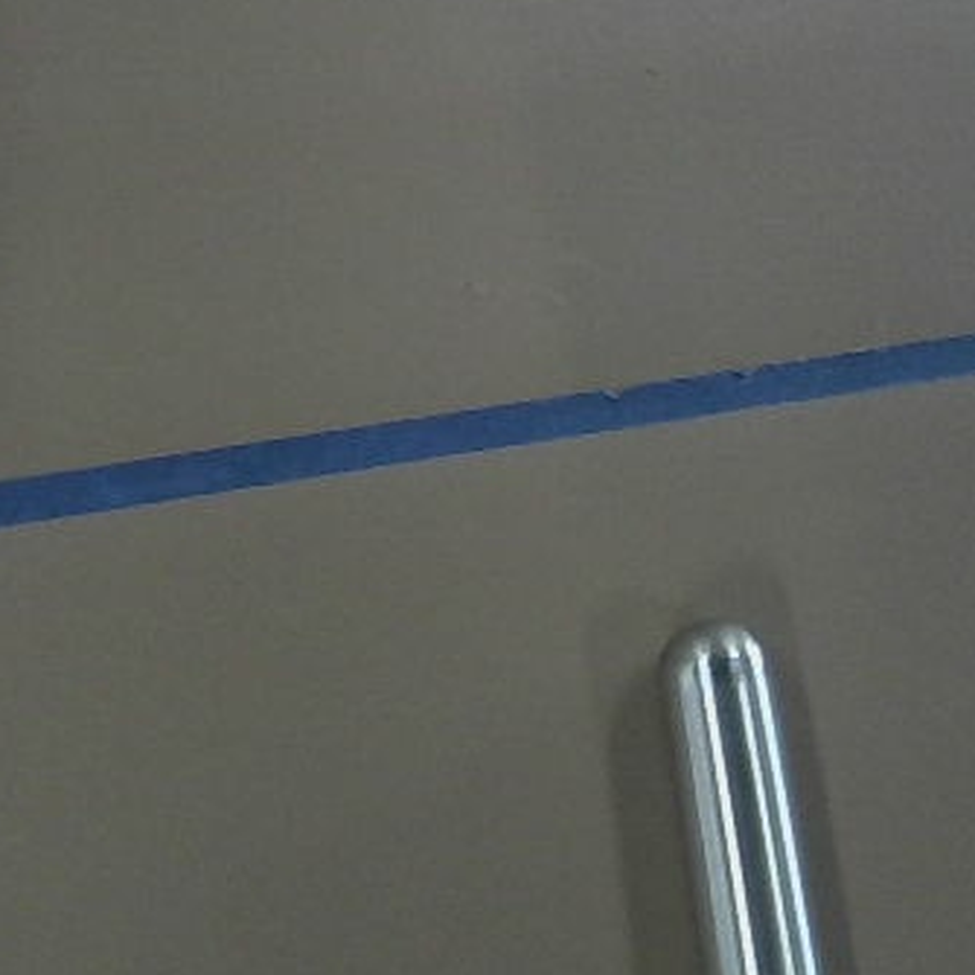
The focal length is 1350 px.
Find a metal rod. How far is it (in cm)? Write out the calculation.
Pixel: (731, 766)
Edge pixels: (691, 848), (794, 833)
Span in pixels = √((794 − 691)² + (848 − 833)²) = 104 px
Real span ≈ 2.2 cm
Depth = focal length × real span ÷ span in pixels = 1350 × 2.2 ÷ 104 = 28.6 cm
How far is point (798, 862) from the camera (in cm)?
29.2
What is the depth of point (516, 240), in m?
0.315
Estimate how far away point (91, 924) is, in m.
0.275
